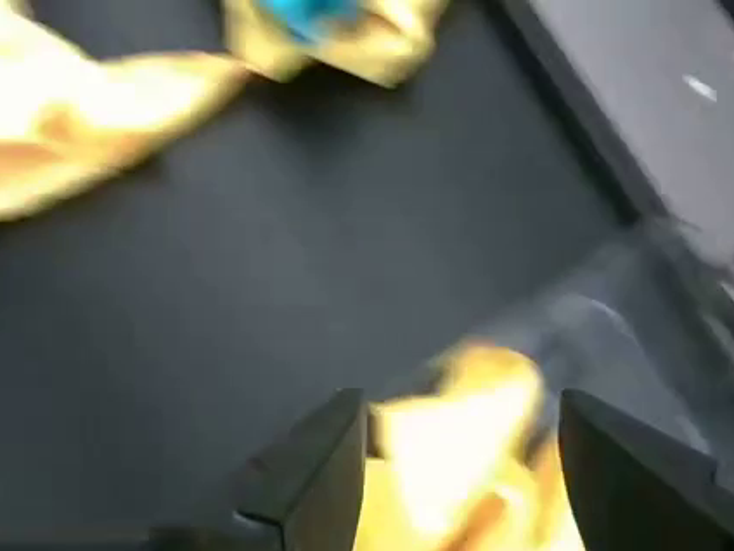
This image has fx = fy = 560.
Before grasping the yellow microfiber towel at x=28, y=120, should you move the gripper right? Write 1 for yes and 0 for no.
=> 0
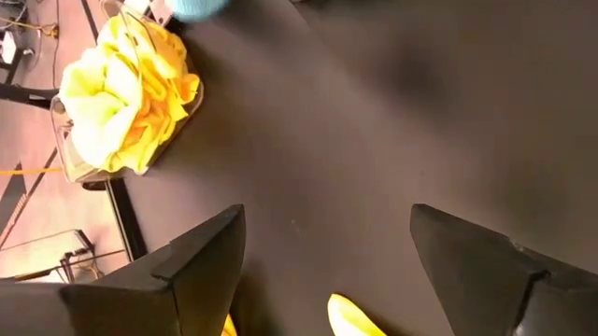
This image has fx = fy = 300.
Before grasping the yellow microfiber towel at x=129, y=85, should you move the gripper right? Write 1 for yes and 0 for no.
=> 0
